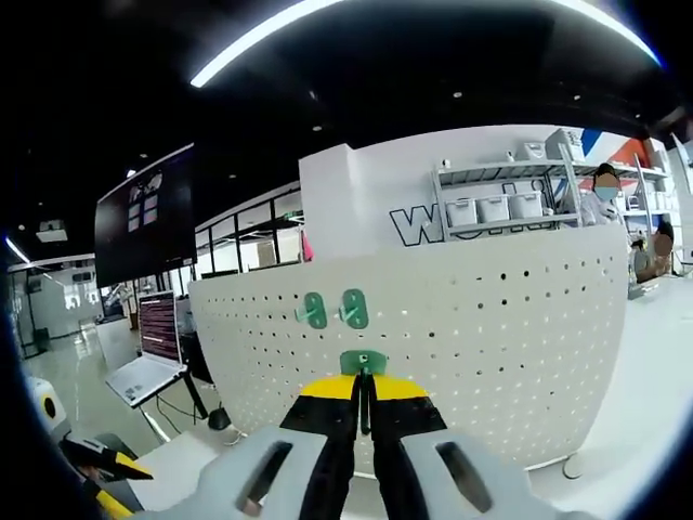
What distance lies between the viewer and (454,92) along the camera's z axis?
1.76 metres

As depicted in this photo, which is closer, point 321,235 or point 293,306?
point 293,306

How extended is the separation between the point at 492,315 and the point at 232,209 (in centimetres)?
517.8

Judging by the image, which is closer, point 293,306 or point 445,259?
point 445,259

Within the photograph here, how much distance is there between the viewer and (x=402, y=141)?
101.89 inches

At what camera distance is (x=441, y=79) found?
159.0 cm

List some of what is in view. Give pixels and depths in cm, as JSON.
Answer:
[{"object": "small green plastic hook", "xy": [363, 362], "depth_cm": 11.4}]

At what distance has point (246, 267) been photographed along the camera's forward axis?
168.87 inches

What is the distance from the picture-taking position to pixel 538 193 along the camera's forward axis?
5.318 ft

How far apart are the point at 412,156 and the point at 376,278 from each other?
2780 mm

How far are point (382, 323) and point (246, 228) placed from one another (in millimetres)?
4701

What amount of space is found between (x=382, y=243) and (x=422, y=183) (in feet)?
2.90

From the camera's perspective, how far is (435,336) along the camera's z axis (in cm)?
21.7

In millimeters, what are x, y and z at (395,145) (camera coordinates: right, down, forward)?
(464, -1540, 2622)

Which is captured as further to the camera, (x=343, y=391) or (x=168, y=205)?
(x=168, y=205)

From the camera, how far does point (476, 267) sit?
0.650 feet

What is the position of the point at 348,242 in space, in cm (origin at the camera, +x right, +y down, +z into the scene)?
(-13.2, -28.2, 268.3)

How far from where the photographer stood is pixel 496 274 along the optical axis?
0.630ft
